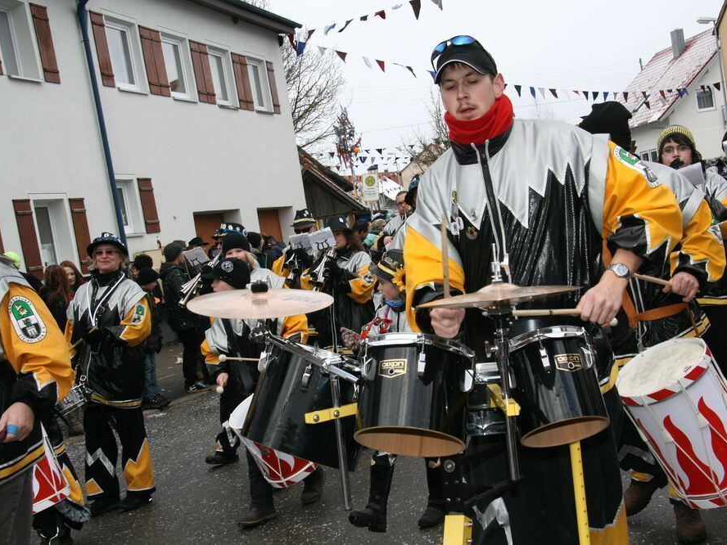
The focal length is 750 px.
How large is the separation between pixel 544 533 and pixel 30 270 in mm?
11951

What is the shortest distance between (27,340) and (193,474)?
344cm

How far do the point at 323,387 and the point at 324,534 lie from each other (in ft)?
4.53

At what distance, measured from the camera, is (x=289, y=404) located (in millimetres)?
3677

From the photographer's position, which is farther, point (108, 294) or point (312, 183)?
point (312, 183)

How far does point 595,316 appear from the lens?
219cm

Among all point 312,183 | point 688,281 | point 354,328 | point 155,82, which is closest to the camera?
point 688,281

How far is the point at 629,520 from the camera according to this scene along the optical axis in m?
4.13

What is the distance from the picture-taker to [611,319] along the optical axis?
7.49 ft

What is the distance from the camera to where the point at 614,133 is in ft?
14.8

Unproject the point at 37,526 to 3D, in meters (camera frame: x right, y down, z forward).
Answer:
(-2.05, 1.59, 4.74)

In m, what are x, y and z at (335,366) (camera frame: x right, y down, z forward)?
(-0.14, 0.46, 3.65)

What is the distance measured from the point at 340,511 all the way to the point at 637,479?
1.96 metres

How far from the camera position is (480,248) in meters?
2.58

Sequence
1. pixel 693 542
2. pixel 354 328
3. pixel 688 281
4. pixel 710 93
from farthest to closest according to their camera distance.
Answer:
pixel 710 93
pixel 354 328
pixel 693 542
pixel 688 281

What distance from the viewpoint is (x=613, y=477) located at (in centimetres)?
250

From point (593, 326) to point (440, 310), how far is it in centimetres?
59

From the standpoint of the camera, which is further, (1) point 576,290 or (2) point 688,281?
(2) point 688,281

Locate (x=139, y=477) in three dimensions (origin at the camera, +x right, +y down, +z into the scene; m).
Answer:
(-1.65, 1.51, 5.56)

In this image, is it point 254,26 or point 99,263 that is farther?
point 254,26

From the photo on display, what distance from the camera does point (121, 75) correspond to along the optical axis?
1529 centimetres

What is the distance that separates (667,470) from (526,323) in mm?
1393

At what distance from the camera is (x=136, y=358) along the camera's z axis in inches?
218
